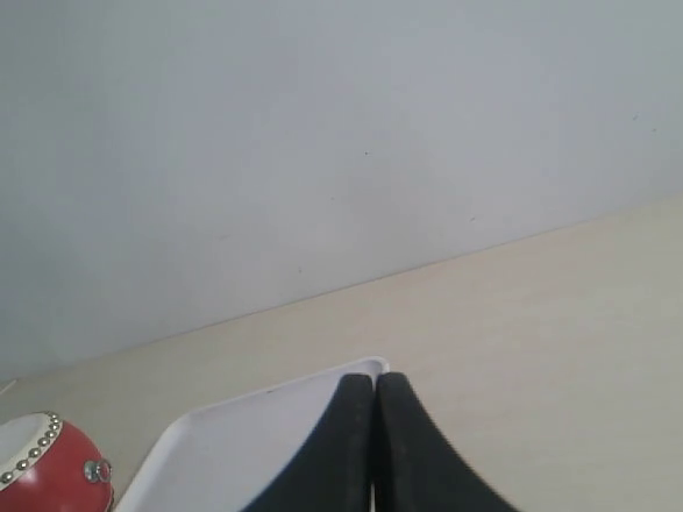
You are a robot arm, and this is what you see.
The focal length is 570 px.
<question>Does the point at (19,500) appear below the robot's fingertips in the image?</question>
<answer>Yes.</answer>
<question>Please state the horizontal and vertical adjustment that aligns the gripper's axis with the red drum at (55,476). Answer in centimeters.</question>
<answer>Go 25.0 cm to the left and 25.3 cm down.</answer>
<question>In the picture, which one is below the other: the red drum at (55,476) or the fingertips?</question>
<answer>In the picture, the red drum at (55,476) is below the fingertips.</answer>
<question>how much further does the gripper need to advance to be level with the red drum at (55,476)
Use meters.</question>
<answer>The red drum at (55,476): 0.275 m.</answer>
